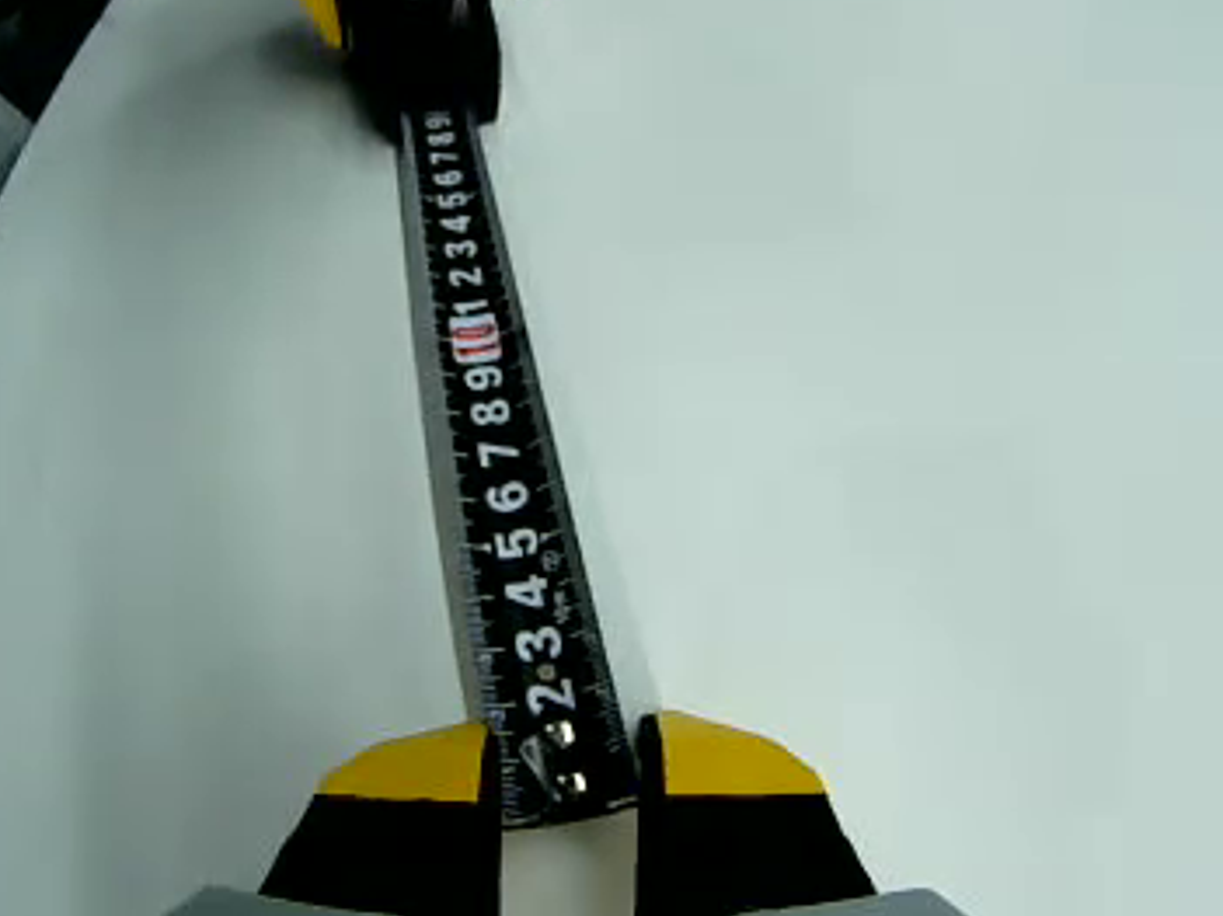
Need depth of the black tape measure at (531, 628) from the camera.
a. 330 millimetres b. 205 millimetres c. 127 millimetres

c

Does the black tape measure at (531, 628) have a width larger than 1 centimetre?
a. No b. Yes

b

